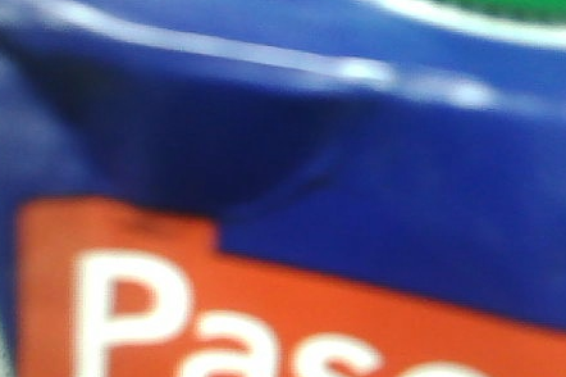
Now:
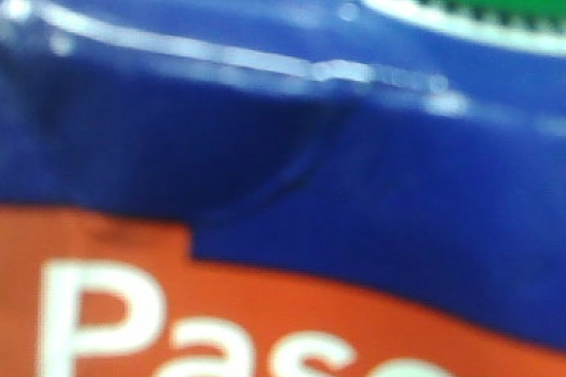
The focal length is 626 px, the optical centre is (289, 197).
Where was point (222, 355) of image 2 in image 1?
moved
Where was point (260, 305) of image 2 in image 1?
moved
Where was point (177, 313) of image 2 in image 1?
moved
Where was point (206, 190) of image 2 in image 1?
moved
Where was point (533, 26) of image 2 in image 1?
moved
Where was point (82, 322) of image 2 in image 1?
moved
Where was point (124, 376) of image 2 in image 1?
moved
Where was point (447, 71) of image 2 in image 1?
moved
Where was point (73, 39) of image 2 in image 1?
moved
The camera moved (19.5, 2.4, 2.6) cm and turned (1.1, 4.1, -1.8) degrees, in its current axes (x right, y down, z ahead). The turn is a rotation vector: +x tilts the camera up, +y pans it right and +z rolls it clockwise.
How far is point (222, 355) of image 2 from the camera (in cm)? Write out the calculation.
Match in image 1: it moved, so can't triangulate
Depth by eye ≈ 7.0 cm
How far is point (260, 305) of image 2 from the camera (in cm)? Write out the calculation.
Match in image 1: it moved, so can't triangulate
Depth by eye ≈ 6.8 cm
